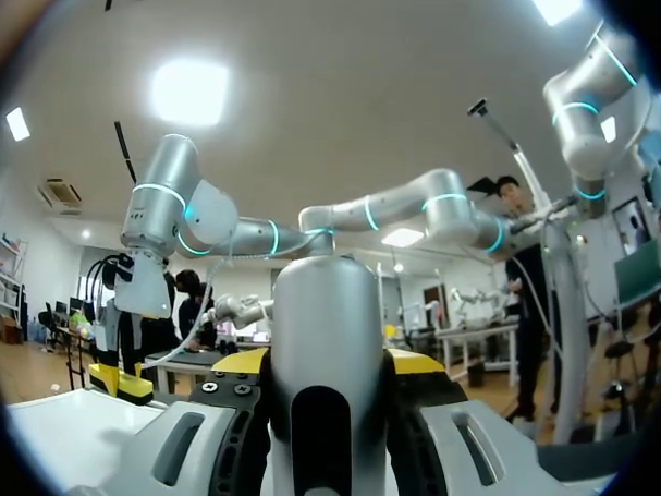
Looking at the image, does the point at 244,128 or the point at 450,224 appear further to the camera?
the point at 244,128

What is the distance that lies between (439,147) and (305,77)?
5.103 ft

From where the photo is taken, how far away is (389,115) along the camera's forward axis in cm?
178.2

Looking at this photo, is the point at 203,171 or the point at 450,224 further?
the point at 203,171

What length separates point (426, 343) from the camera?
9.199 feet

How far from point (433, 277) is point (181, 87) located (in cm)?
612.2

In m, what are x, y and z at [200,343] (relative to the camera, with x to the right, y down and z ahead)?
(-1.172, 0.859, 1.718)

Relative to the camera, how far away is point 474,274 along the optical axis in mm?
4056

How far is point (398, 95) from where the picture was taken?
1568 millimetres

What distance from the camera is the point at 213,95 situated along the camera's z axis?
135.6 centimetres

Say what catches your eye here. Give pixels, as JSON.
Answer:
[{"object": "probe", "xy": [327, 343]}]

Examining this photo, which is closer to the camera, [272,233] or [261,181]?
[272,233]

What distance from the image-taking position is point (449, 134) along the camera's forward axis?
1933mm

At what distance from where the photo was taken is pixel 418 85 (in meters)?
1.45

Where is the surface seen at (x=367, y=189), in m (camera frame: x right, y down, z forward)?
(0.473, -0.756, 2.873)

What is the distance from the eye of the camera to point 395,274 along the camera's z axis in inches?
203.14

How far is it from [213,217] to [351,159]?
87.42 inches

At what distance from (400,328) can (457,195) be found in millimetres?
4761
